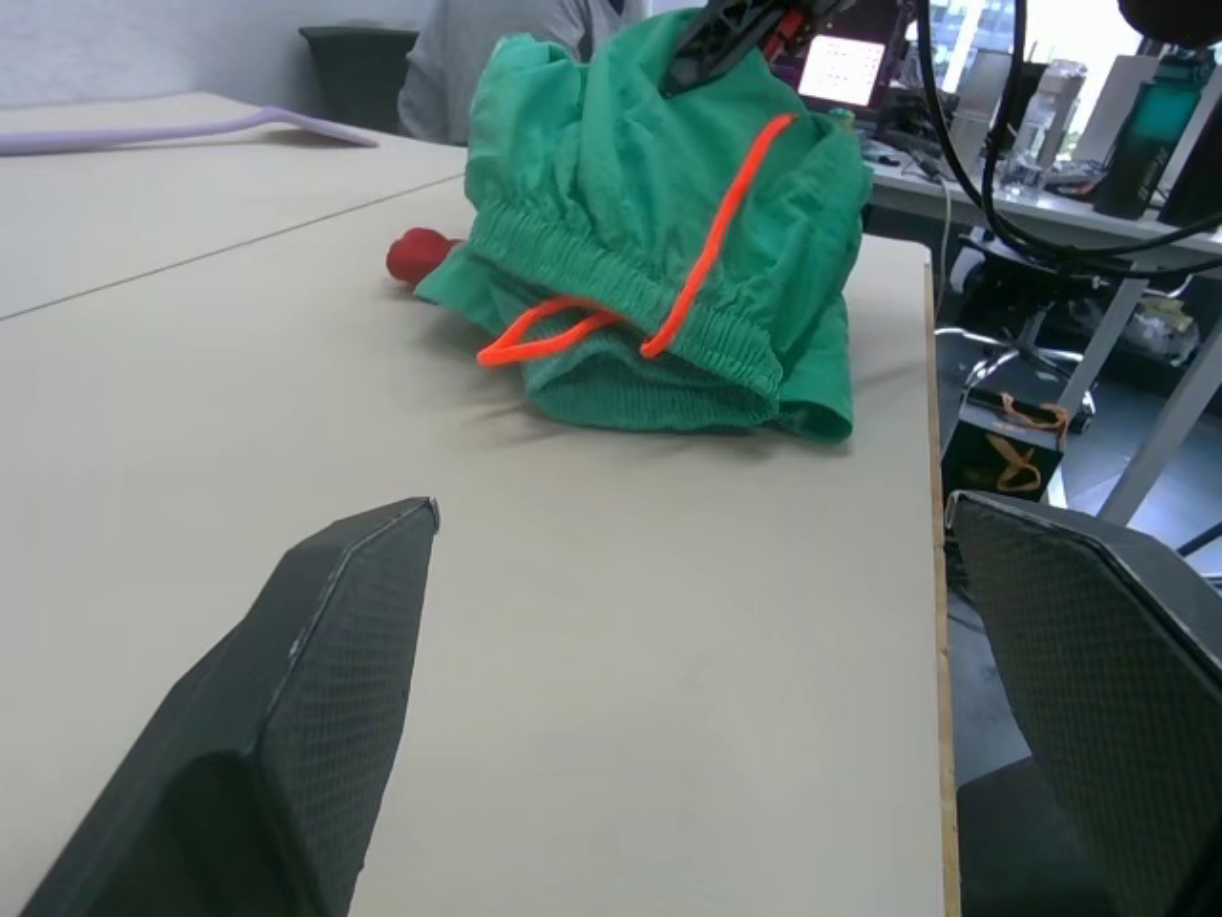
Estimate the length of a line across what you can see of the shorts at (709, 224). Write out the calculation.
Real size ≈ 16.4 cm
Edge pixels: (473, 206), (859, 236)
Apparent size = sqrt((859 - 473)^2 + (236 - 206)^2) = 387 px
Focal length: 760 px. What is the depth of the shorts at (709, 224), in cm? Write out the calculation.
Distance from the camera = focal length * real size / apparent size = 760 * 16.4 / 387 = 32.2 cm
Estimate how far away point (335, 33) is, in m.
0.934
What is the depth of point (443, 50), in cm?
100.3
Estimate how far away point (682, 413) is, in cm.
29.9
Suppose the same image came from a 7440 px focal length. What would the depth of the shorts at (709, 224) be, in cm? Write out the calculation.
Distance from the camera = focal length * real size / apparent size = 7440 * 16.4 / 387 = 315.3 cm
